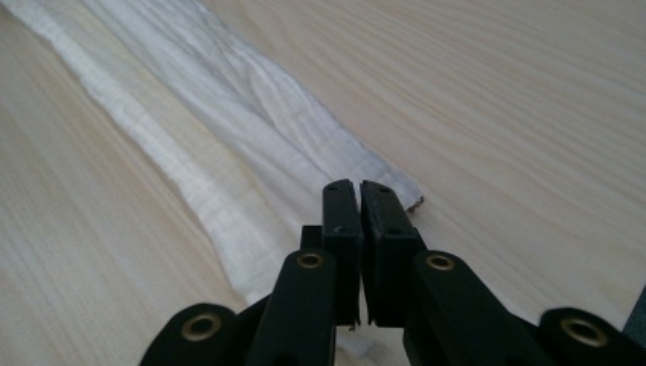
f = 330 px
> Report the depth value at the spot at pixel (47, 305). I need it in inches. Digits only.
5.2
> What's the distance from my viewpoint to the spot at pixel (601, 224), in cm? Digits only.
14.9
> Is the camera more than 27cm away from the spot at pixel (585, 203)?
no
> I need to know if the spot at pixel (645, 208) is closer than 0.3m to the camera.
yes
